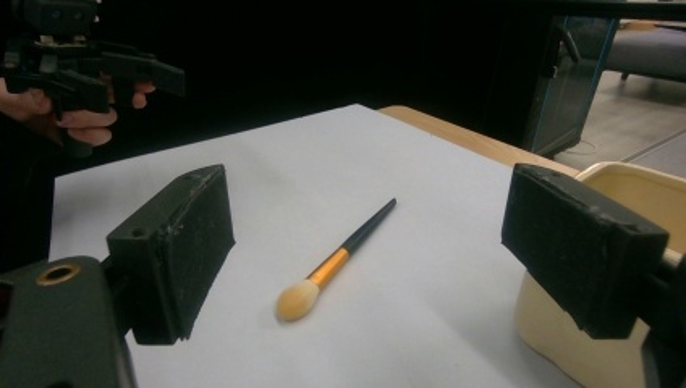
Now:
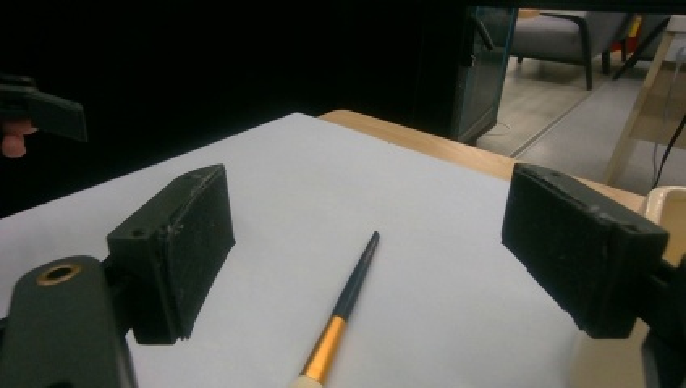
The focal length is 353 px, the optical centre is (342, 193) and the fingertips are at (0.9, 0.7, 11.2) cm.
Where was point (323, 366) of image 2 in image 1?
[324, 276]
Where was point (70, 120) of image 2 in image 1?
[175, 81]
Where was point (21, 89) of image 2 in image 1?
[149, 60]
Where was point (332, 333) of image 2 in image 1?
[336, 259]
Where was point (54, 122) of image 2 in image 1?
[166, 82]
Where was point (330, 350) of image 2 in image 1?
[333, 268]
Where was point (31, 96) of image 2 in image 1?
[154, 65]
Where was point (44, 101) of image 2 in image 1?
[162, 67]
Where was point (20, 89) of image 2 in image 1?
[148, 60]
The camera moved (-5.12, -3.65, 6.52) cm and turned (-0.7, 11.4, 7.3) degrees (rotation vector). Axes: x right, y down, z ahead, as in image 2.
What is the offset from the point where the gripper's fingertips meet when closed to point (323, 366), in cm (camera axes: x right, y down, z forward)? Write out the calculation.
In image 1: (324, 276)
Lens distortion: small
Corrected for the turn = (324, 276) rotated by (0.7, -11.4, -7.3) degrees = (263, 280)
Disparity in y = 280 - 366 = -86 px
Pixels from centre = 280 - 193 = 87 px
Depth = (focal length * move down - pixels from centre * move ahead) / disparity = (353 * (-3.65) - 87 * 6.52) / (-86) = (-1288.45 - 567.24) / (-86) = -1855.69 / (-86) = 21.6 cm
Right of the camera = (x - centre x) * depth / focal length = (323 - 342) * 21.6 / 353 = -1.2 cm
Down from the camera = (y - centre y) * depth / focal length = (366 - 193) * 21.6 / 353 = 10.6 cm
Offset = (right, down, depth) - fingertips = (-1.2, 10.6, 21.6) - (0.9, 0.7, 11.2) = (-2.1, 9.9, 10.4) cm
Between the fingers? no
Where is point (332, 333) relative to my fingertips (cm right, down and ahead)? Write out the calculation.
In image 1: (336, 259)
Lens distortion: small
Corrected for the turn = (336, 259) rotated by (0.7, -11.4, -7.3) degrees = (273, 261)
Disparity in y = 261 - 333 = -72 px
Pixels from centre = 261 - 193 = 68 px
Depth = (focal length * move down - pixels from centre * move ahead) / disparity = (353 * (-3.65) - 68 * 6.52) / (-72) = (-1288.45 - 443.36) / (-72) = -1731.81 / (-72) = 24.1 cm
Right of the camera = (x - centre x) * depth / focal length = (332 - 342) * 24.1 / 353 = -0.7 cm
Down from the camera = (y - centre y) * depth / focal length = (333 - 193) * 24.1 / 353 = 9.6 cm
Offset = (right, down, depth) - fingertips = (-0.7, 9.6, 24.1) - (0.9, 0.7, 11.2) = (-1.6, 8.9, 12.9) cm
Between the fingers? no
